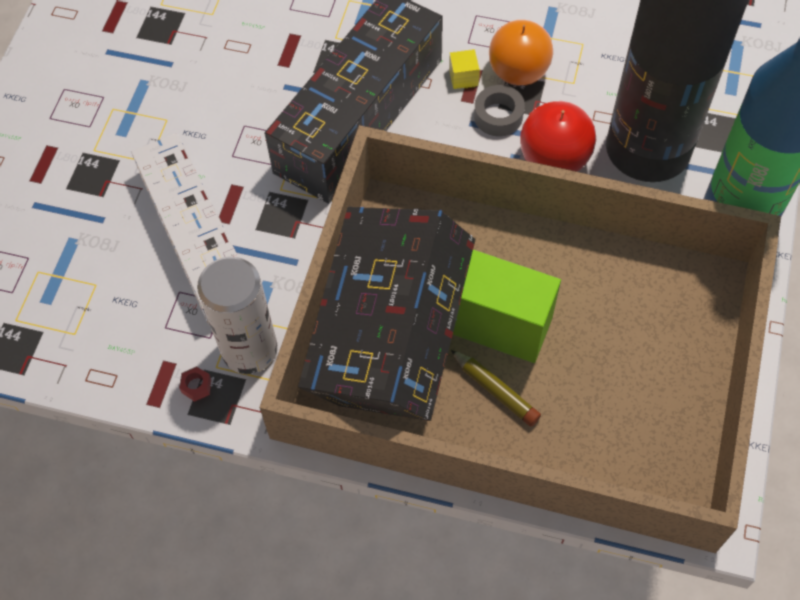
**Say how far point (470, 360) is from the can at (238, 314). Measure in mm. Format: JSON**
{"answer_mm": 223}

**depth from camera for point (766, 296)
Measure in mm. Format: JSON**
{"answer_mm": 993}

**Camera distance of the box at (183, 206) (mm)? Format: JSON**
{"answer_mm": 1090}

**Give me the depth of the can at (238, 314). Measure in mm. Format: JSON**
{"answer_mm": 940}

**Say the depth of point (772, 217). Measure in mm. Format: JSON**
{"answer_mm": 1030}

